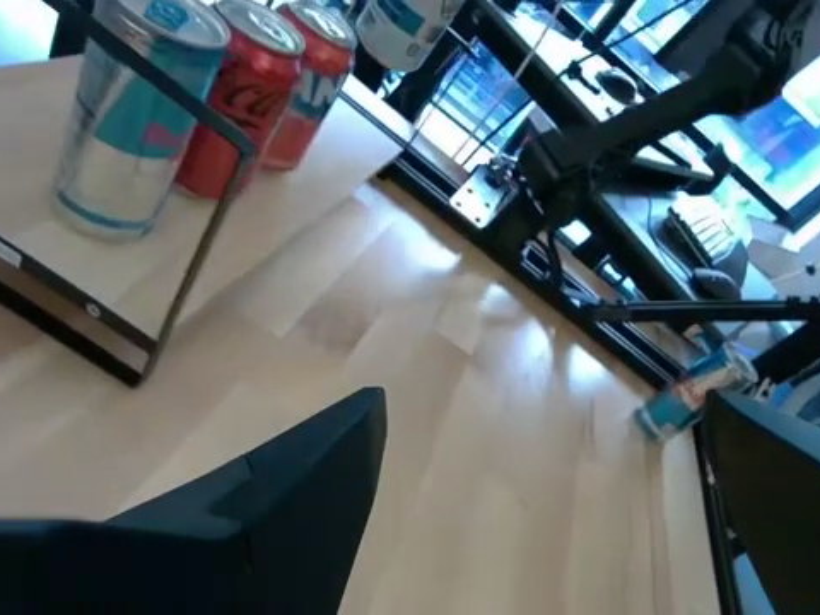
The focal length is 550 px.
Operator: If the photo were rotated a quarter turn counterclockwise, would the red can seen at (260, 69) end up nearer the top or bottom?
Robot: Bottom
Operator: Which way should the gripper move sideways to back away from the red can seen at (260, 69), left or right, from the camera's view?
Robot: Right
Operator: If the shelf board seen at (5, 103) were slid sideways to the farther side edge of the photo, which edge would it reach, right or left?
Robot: Right
